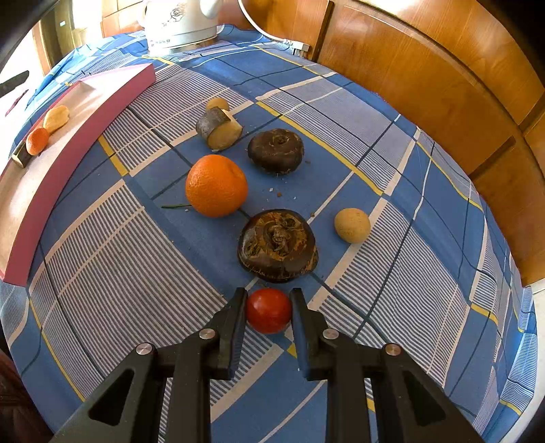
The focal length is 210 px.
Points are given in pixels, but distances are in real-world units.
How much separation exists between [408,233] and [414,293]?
2.19 inches

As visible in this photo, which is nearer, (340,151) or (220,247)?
(220,247)

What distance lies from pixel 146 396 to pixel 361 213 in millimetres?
160

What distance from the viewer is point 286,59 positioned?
0.262 metres

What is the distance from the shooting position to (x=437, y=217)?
17.9 centimetres

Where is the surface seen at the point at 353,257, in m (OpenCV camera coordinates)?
(0.063, 0.014, 0.147)

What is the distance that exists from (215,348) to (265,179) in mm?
127

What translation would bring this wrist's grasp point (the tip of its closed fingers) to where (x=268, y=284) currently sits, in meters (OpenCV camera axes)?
(-0.001, -0.008, 0.001)

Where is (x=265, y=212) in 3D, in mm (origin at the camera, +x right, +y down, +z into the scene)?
(-1, -16, 127)

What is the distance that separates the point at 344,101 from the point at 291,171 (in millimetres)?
177

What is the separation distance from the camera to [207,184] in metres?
0.116

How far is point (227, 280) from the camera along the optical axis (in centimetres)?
12.7

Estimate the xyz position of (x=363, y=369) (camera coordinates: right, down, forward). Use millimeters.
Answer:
(35, 49, 61)

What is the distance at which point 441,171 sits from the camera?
8.50 inches

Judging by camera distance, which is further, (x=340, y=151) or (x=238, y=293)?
(x=340, y=151)

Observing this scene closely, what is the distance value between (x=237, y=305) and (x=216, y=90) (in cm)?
23.3

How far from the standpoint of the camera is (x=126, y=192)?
0.445 feet

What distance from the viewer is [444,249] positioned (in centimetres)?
16.6

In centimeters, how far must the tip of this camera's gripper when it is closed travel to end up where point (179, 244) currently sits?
6.8

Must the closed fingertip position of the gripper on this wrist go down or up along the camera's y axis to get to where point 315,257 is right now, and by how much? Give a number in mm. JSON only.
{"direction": "up", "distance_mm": 24}

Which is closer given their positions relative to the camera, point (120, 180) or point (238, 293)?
point (238, 293)

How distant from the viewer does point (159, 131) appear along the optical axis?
16.3cm

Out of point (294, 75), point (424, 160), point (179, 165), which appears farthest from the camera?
point (294, 75)

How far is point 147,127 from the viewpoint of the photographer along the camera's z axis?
163 millimetres

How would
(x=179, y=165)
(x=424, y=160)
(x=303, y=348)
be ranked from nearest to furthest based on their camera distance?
1. (x=303, y=348)
2. (x=179, y=165)
3. (x=424, y=160)

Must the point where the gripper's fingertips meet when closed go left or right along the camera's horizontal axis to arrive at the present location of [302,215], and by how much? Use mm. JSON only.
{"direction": "right", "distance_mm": 25}

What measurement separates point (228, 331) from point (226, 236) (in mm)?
70
